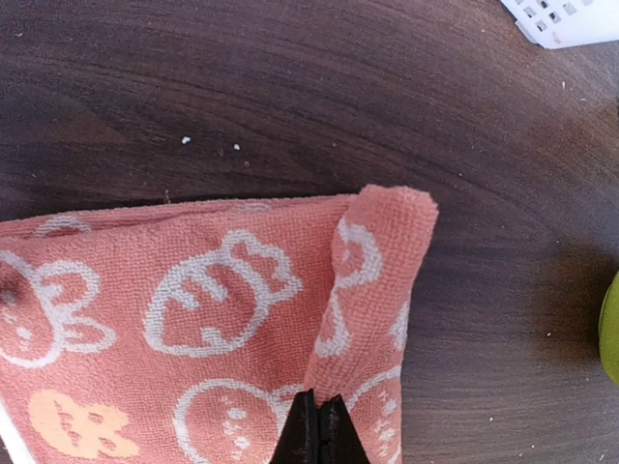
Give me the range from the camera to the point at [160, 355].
around 10.4 cm
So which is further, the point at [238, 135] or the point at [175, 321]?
the point at [238, 135]
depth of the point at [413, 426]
around 13.9 cm
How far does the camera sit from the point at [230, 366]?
around 11.0 cm
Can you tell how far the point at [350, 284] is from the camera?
around 8.9 cm
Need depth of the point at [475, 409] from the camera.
around 14.5 cm
